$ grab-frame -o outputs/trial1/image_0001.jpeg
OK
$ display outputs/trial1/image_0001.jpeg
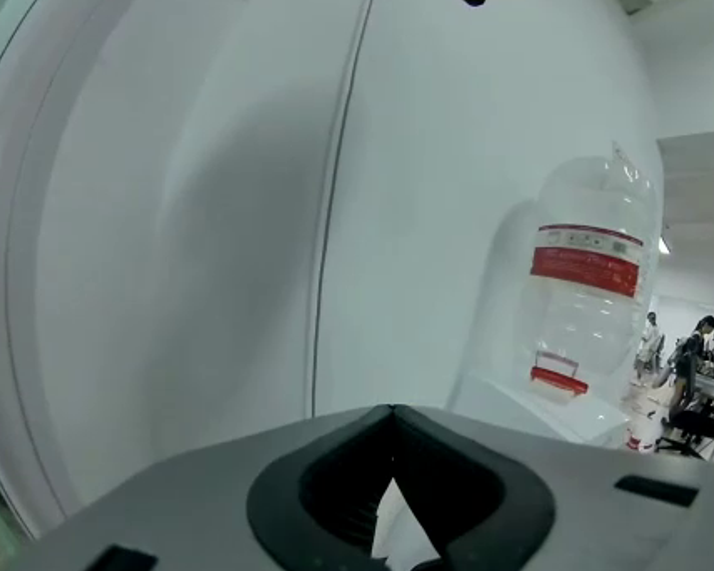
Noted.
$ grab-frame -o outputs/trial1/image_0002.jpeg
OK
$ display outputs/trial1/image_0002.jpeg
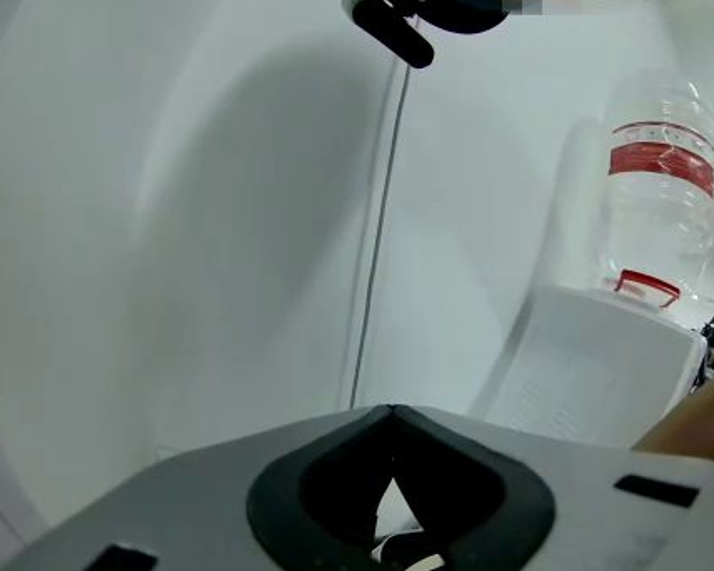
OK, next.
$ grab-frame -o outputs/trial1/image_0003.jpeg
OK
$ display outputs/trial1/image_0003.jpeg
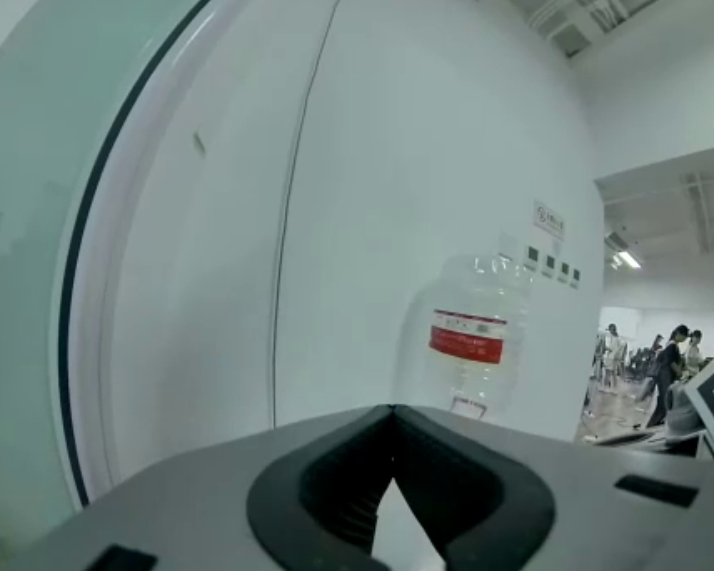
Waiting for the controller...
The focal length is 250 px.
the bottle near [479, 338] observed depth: 0.491 m.
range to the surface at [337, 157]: 0.637 m.
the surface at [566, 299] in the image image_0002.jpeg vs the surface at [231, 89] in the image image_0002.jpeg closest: The surface at [231, 89] in the image image_0002.jpeg.
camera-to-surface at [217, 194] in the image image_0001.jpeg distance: 0.345 m.
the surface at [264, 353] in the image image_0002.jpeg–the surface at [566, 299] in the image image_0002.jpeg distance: 0.465 m.
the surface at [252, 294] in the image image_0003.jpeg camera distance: 0.579 m.
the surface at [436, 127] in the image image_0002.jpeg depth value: 0.286 m.
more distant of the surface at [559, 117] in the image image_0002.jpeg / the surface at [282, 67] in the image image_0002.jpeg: The surface at [559, 117] in the image image_0002.jpeg.
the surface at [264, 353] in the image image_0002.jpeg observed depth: 0.317 m.
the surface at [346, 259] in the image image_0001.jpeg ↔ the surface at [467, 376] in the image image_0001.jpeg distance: 0.358 m.
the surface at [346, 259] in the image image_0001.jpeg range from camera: 0.401 m.
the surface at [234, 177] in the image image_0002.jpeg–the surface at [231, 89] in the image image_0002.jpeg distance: 0.103 m.
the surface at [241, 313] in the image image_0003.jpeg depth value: 0.571 m.
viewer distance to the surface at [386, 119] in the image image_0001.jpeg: 0.372 m.
